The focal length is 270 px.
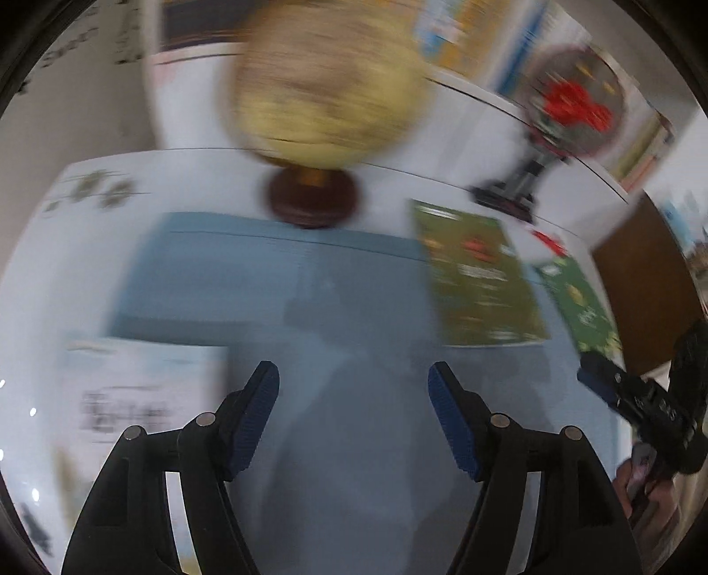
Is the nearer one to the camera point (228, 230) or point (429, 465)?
point (429, 465)

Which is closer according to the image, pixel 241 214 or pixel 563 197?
pixel 241 214

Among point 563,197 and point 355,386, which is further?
point 563,197

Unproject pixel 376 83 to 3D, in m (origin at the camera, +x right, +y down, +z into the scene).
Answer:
(0.018, -0.149, 0.149)

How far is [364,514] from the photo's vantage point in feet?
0.58

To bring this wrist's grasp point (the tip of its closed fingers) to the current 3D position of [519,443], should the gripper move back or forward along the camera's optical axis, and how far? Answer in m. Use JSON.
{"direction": "back", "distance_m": 0.070}

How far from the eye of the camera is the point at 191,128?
32.8cm

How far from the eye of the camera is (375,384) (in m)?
0.24

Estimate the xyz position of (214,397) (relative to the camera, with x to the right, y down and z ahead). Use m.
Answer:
(-0.095, 0.072, 0.162)

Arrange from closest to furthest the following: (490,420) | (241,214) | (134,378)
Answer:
(490,420), (134,378), (241,214)

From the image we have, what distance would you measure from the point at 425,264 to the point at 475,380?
14.8 cm

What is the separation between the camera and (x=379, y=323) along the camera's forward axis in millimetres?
268

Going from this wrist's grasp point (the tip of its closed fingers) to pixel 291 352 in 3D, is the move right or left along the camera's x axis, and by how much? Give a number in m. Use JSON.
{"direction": "left", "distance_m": 0.053}

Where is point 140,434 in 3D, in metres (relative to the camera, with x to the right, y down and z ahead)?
(-0.069, 0.046, 0.060)

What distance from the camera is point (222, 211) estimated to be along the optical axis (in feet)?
1.01

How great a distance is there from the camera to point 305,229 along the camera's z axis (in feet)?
1.02

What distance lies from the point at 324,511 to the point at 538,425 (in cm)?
26.4

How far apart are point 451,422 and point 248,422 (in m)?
0.07

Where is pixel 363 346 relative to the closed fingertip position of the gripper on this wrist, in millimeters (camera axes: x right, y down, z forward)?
(12, 14, 123)

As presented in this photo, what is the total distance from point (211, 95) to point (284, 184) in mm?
199

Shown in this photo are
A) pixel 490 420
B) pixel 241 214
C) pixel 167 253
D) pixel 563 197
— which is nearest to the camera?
pixel 490 420

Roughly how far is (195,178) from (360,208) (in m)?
0.25

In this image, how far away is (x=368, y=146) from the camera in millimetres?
199

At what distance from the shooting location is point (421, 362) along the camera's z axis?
25.7 centimetres

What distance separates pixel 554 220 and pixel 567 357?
341mm

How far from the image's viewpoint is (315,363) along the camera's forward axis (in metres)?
0.24

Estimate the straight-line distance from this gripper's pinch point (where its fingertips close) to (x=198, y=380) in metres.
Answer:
0.12
